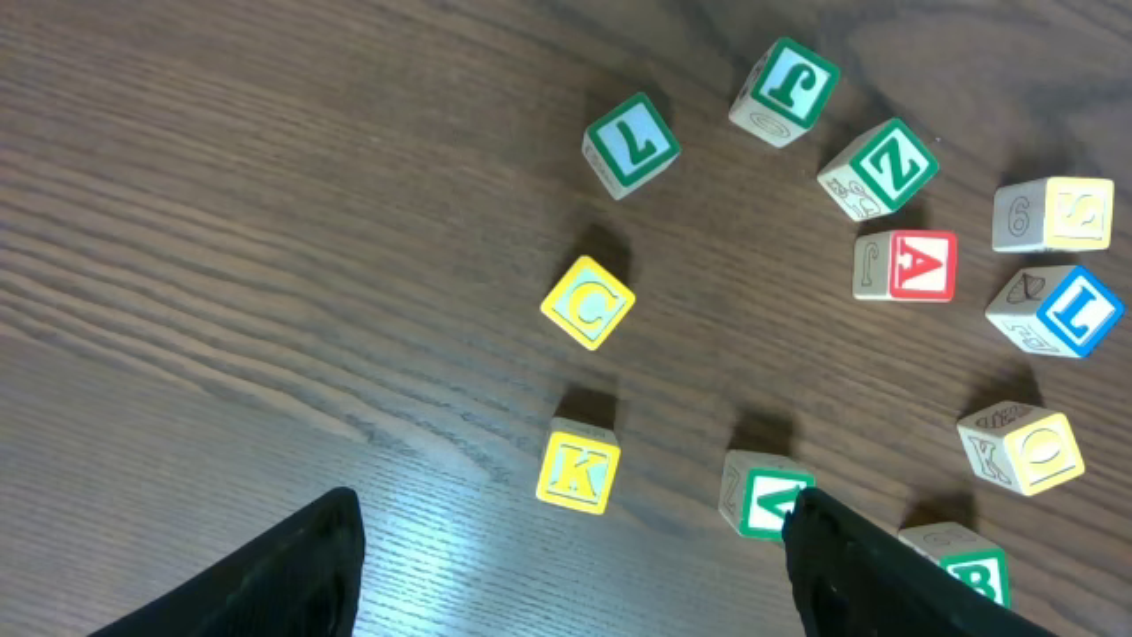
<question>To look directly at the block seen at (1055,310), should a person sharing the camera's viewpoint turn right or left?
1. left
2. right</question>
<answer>2.</answer>
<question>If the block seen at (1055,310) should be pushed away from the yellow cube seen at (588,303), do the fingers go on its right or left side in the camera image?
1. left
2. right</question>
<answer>1.</answer>
